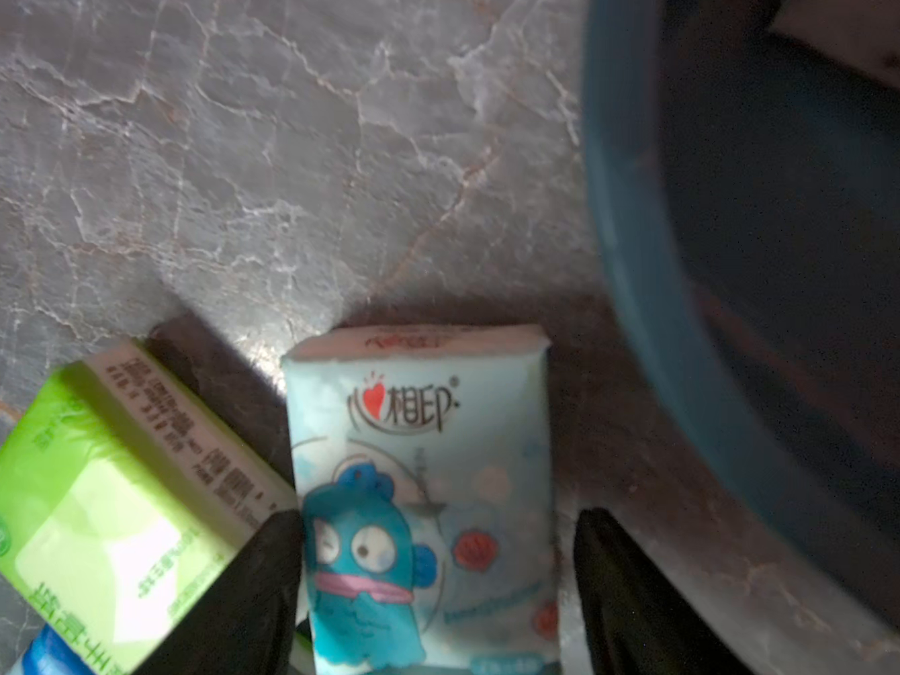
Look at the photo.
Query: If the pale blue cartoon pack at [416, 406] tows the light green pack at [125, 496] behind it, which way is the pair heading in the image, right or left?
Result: right
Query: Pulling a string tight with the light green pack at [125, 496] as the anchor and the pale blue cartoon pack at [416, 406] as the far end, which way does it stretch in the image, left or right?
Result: right
